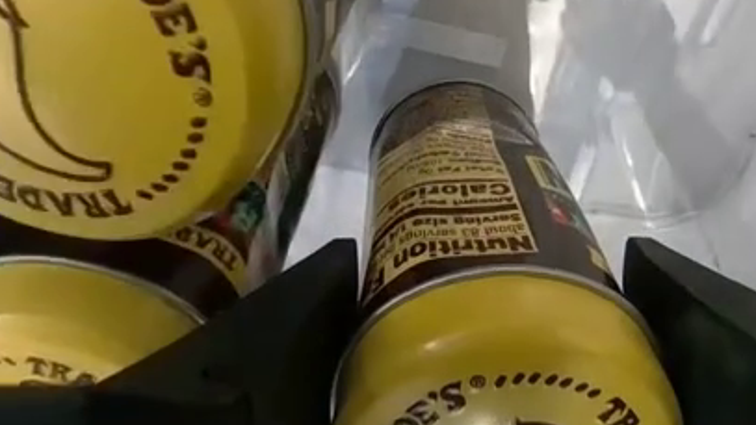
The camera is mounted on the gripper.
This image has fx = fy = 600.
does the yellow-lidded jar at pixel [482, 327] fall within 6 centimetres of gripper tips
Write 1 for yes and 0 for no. 1
